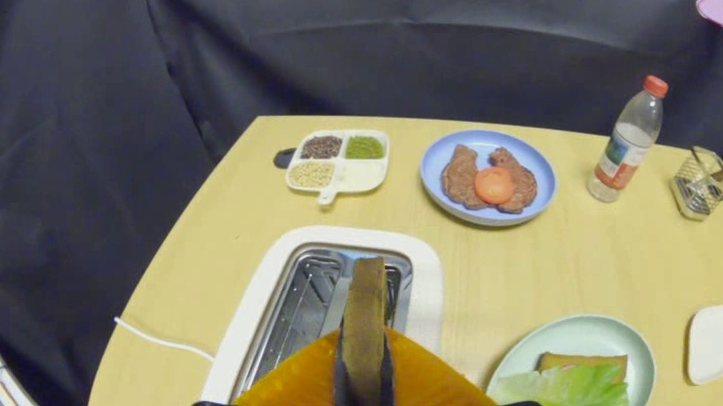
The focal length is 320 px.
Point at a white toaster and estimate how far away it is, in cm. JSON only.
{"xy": [265, 296], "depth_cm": 18.8}
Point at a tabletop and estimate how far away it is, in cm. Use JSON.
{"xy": [520, 265], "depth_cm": 35.2}
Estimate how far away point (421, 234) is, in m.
0.401
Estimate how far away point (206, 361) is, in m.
0.281
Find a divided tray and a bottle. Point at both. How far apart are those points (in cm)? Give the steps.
Divided tray: pixel (370, 176), depth ≈ 47.1 cm
Bottle: pixel (626, 145), depth ≈ 33.7 cm
Difference in the image plane ≈ 36.2 cm
Depth difference = 47.1 − 33.7 = 13.4 cm
Straight-line distance = √(difference in the image plane² + depth difference²) = √(36.2² + 13.4²) = 38.6 cm
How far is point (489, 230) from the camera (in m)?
0.397
